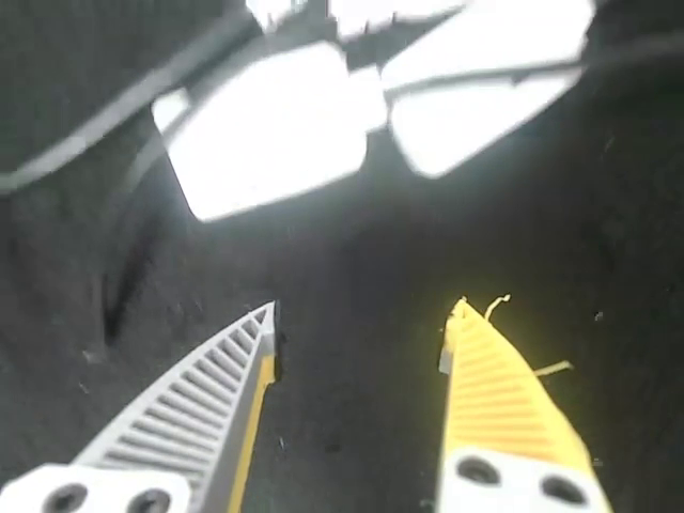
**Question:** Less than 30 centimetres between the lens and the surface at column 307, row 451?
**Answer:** yep

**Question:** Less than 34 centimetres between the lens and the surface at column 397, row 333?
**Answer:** yep

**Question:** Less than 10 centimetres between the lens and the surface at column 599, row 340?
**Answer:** nope

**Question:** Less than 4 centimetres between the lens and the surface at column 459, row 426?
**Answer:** nope

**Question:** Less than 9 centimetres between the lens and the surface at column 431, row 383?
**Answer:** nope

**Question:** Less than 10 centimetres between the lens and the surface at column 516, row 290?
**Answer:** nope

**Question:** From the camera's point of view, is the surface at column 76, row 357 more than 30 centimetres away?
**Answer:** nope

